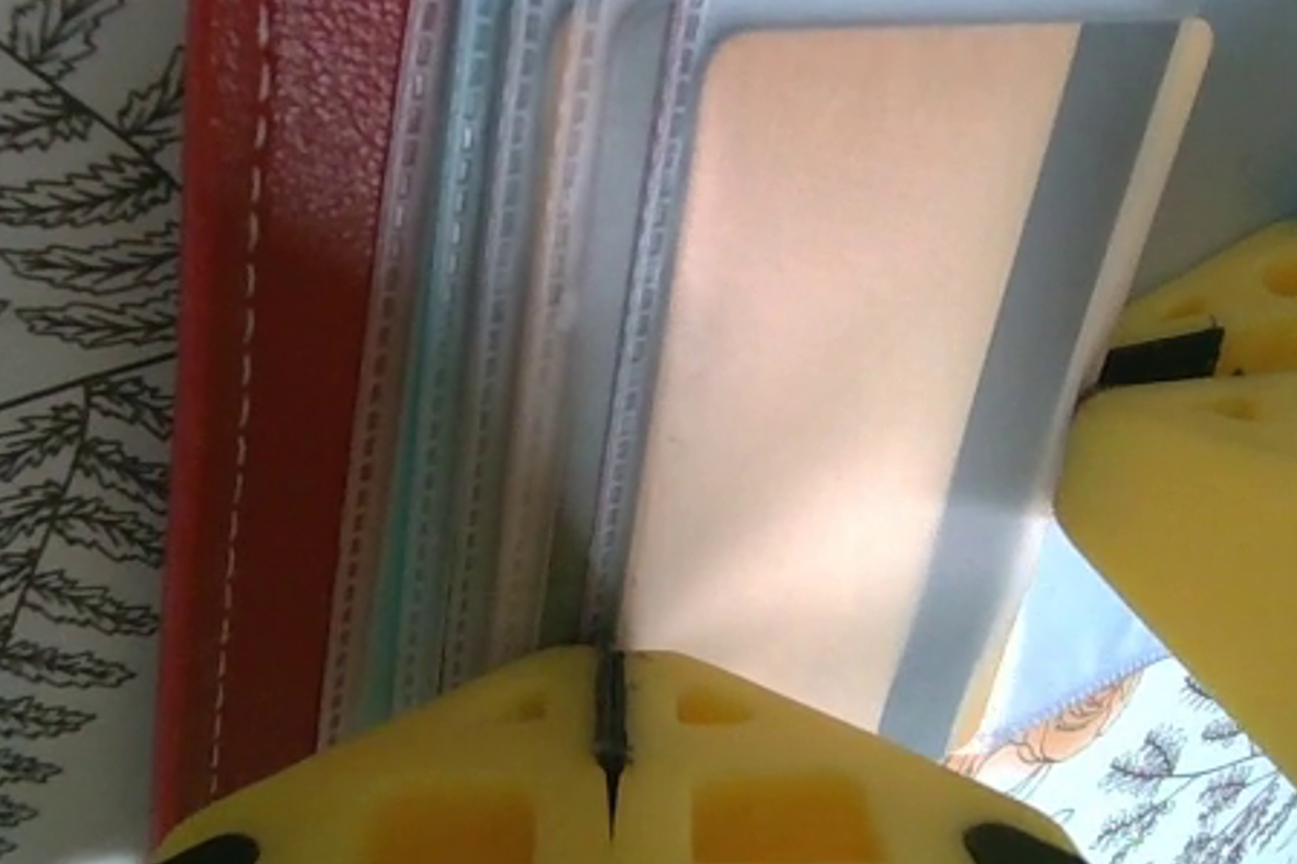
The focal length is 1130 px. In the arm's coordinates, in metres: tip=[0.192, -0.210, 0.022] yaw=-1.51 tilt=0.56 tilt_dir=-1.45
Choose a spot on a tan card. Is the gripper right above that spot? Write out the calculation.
Tan card: at (868, 379)
Going straight down, the gripper lands at: (539, 626)
Offset right in the image ≈ 0.024 m
Offset up in the image ≈ 0.025 m
Image right, in the arm's axes = (cos(yaw), sin(yaw)) = (cos(-1.51), sin(-1.51)) = (0.061, -0.998)
Image up, in the arm's axes = (-sin(yaw), cos(yaw)) = (0.998, 0.061)
Move = offset right · image right + offset up · image up = 0.024 · (0.061, -0.998) + 0.025 · (0.998, 0.061) = (0.026, -0.022) m
Goal = tip + move = (0.192, -0.210) + (0.026, -0.022) = (0.218, -0.232) m
Distance to move = √(0.026² + (-0.022)²) = 0.034 m
Lined up (within 0.02 m)? 0.034 ≥ 0.02, so no
